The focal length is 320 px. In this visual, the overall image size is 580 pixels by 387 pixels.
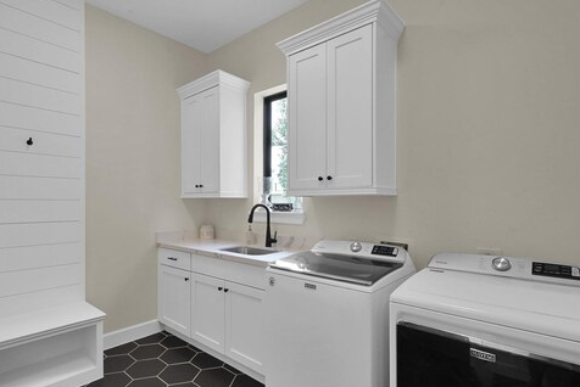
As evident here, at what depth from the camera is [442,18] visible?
2.07 metres

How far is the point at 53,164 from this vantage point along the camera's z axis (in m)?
2.26

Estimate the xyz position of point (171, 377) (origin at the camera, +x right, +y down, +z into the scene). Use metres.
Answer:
(-0.87, 1.34, 2.16)

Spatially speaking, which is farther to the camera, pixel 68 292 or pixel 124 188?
pixel 124 188

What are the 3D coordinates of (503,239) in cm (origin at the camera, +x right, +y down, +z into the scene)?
(113, 25, 185)

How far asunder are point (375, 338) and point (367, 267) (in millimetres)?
427

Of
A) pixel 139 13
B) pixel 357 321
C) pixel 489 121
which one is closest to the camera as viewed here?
pixel 357 321

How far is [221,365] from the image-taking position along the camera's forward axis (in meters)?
2.37

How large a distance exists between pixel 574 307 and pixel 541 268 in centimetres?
35

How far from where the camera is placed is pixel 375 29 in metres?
1.95

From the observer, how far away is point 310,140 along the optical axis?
2206 millimetres

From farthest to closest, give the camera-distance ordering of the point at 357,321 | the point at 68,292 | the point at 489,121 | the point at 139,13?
the point at 139,13 → the point at 68,292 → the point at 489,121 → the point at 357,321

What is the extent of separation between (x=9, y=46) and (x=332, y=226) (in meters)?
2.69

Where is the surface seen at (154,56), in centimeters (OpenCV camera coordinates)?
(-135, -135, 302)

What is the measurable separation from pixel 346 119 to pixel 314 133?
233 millimetres

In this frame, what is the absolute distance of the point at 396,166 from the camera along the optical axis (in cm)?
220

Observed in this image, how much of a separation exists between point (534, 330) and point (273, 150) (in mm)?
2318

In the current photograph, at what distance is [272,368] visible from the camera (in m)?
1.81

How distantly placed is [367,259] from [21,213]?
2.44 metres

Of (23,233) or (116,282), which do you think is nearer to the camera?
(23,233)

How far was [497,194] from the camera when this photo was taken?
1.87 metres

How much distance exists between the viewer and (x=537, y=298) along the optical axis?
1335 millimetres

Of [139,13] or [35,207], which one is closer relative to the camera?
[35,207]
